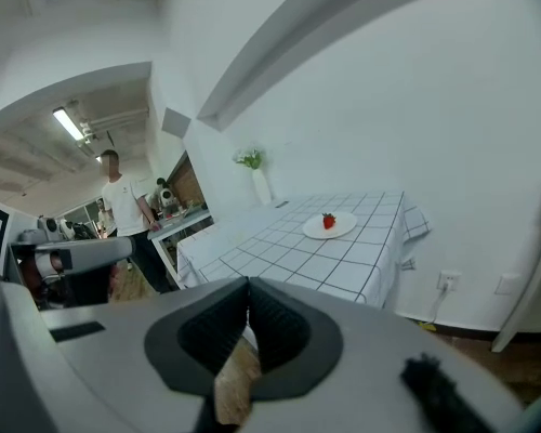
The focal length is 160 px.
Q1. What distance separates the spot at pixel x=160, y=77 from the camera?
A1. The spot at pixel x=160, y=77 sits about 71.7 cm away.

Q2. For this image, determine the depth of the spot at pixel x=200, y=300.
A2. It's 7.5 cm away.

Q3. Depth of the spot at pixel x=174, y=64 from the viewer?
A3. 74.6 cm from the camera.

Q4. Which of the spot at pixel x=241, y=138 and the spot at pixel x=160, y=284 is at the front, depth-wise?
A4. The spot at pixel x=241, y=138 is nearer.

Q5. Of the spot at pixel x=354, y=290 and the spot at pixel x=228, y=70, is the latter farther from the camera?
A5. yes

